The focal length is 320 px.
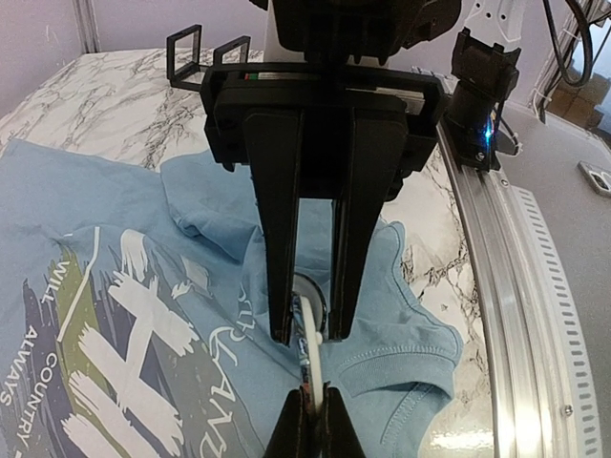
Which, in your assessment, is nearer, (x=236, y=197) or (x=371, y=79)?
(x=371, y=79)

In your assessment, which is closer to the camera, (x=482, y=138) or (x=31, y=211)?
(x=31, y=211)

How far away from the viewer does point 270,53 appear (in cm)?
11.7

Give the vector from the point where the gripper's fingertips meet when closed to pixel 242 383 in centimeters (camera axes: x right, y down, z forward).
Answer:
(-4.4, 3.9, 9.1)

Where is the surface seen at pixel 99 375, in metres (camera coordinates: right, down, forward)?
(-0.142, 0.094, 0.170)

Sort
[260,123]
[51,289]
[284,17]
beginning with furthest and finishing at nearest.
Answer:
1. [51,289]
2. [260,123]
3. [284,17]

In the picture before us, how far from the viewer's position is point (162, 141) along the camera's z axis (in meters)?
0.325

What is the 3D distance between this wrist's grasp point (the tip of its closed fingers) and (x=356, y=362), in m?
0.114

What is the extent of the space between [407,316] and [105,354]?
8.55 inches

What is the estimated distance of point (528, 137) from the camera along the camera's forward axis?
0.457 metres

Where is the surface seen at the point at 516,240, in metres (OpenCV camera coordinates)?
(0.219, 0.006, 0.296)

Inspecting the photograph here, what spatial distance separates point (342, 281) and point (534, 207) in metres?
0.358

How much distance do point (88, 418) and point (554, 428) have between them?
34.3 centimetres

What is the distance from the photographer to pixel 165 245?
0.240 meters

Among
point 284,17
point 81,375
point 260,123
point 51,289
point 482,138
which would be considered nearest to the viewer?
point 284,17

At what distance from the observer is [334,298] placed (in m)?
0.107

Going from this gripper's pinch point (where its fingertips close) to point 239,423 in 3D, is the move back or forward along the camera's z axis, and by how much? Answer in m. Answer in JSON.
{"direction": "forward", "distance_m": 0.076}

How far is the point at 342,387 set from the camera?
0.185 meters

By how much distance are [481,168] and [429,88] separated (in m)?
0.295

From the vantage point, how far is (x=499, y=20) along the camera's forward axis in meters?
0.273

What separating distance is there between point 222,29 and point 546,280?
676 mm

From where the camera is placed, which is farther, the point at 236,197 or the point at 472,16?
the point at 472,16

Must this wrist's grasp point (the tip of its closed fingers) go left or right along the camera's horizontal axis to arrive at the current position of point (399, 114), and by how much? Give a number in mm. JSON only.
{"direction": "right", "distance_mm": 32}

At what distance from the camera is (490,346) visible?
0.724 feet

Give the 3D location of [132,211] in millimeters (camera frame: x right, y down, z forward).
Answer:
(-160, -21, 257)

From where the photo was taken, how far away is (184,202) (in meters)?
0.264
